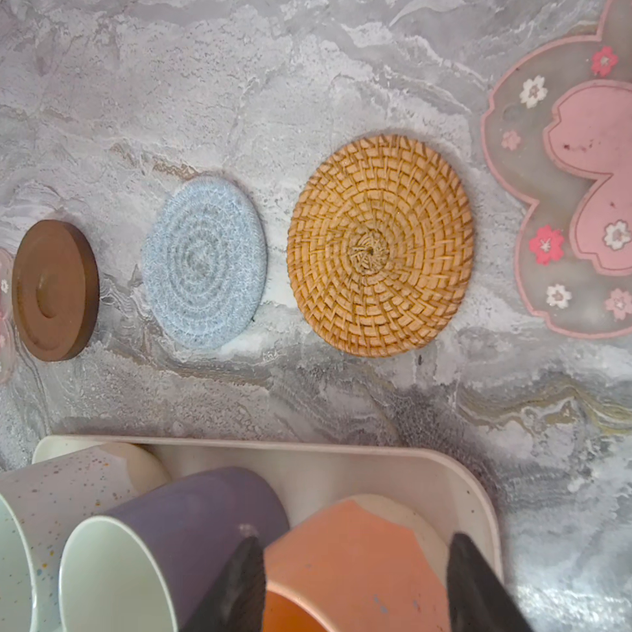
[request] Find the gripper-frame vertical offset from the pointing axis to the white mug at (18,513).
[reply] The up/down move of the end effector in its own frame that lines it up with the white mug at (18,513) is 10cm down.
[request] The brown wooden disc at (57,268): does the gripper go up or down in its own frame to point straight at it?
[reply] In the gripper frame, the vertical direction toward the brown wooden disc at (57,268) is down.
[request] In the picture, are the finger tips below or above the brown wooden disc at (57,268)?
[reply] In the picture, the finger tips are below the brown wooden disc at (57,268).
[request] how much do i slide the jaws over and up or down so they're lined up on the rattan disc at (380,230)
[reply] Needs 2cm right and 2cm up to point at the rattan disc at (380,230).
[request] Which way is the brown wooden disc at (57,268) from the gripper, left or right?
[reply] I'd say left.
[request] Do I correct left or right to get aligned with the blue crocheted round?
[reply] Left.
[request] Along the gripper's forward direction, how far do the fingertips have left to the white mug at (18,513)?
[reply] Close to 9cm.
